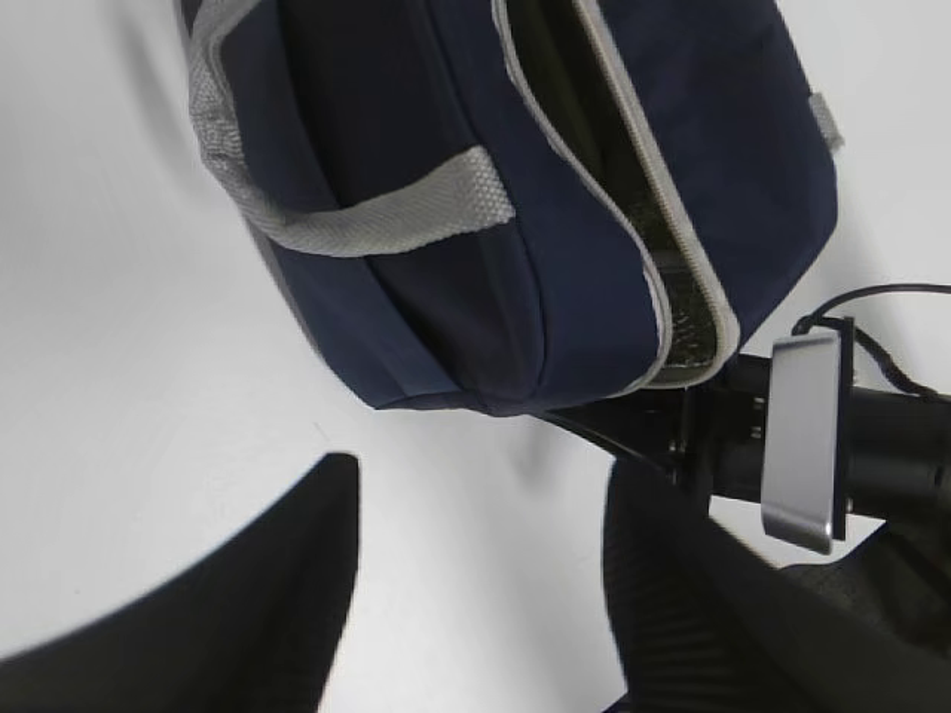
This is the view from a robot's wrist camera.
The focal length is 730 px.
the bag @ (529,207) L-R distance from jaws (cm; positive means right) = 1.0
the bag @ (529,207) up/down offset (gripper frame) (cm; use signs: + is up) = 3.9
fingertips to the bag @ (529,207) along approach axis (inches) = 2.8
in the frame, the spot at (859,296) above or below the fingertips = above
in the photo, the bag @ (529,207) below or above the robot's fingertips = above
